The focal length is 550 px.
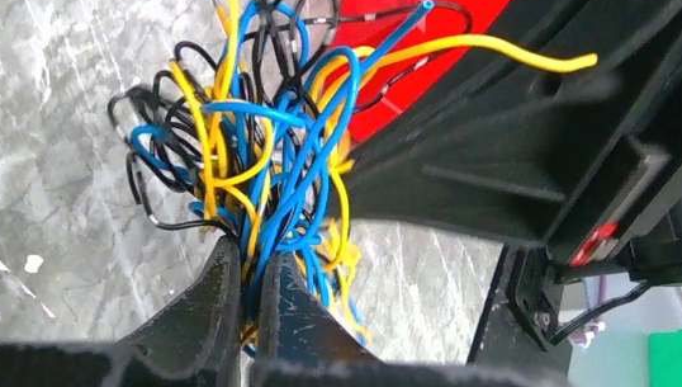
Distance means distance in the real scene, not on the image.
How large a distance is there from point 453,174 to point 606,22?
0.060 metres

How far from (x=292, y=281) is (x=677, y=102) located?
0.124 metres

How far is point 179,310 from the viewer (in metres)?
0.092

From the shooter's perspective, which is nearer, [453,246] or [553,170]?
[553,170]

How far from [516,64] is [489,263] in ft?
1.033

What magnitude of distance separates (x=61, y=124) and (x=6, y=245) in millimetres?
55

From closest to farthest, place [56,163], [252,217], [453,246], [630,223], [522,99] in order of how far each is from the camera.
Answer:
[252,217]
[522,99]
[630,223]
[56,163]
[453,246]

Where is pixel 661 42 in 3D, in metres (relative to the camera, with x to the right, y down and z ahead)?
(0.082, -0.039, 0.150)

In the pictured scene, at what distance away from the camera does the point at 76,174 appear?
8.47 inches

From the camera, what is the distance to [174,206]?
247 millimetres

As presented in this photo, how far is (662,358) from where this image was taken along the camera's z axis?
2.233 feet

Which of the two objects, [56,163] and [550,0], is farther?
[56,163]

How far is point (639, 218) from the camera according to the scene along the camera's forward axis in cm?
18.3

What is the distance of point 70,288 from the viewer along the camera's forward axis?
7.98 inches

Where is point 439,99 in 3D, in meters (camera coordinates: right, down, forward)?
(0.031, -0.030, 0.179)

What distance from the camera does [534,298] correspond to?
481 millimetres

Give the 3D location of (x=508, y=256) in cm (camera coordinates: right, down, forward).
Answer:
(14.2, 5.4, 48.6)

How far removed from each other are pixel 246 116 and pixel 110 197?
12.3cm

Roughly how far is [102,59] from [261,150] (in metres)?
0.144

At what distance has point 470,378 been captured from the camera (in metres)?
0.034

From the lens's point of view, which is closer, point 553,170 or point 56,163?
point 553,170

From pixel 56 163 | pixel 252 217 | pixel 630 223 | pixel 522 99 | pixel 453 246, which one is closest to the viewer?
pixel 252 217

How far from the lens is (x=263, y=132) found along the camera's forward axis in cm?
13.4
